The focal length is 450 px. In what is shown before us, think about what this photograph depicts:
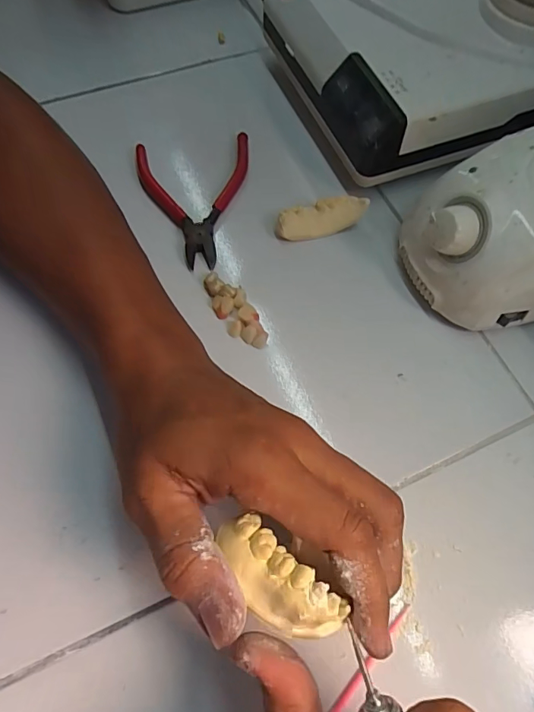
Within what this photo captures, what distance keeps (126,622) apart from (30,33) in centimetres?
52.2

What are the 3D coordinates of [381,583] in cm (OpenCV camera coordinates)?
(4.4, 8.8, 17.0)

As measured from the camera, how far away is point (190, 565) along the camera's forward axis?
16.8cm

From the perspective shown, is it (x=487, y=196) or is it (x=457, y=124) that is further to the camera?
(x=457, y=124)

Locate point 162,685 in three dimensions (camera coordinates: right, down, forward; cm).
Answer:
(-5.1, 16.3, 22.5)

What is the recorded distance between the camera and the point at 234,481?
181 mm

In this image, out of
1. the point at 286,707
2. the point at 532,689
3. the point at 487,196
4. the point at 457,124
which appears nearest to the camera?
the point at 286,707

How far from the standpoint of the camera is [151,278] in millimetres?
277

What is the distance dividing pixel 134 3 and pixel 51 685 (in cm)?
51.3

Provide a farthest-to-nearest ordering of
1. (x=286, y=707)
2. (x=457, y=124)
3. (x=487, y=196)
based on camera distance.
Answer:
(x=457, y=124) → (x=487, y=196) → (x=286, y=707)

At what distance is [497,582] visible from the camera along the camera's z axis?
235mm

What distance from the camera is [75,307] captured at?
25.7 cm

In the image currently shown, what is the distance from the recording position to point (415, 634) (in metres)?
0.23

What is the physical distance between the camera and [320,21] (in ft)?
1.05

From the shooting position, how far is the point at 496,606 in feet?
0.75

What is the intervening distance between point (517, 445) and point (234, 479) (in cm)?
18.6

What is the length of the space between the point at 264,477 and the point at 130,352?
100mm

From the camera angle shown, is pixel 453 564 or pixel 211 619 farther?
pixel 453 564

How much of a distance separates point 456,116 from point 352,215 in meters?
0.09

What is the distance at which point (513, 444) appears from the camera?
26.6 centimetres

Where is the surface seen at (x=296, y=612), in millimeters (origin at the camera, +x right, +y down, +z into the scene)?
(11, 94, 165)

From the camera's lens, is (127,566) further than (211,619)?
Yes

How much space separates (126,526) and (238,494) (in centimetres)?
10.3
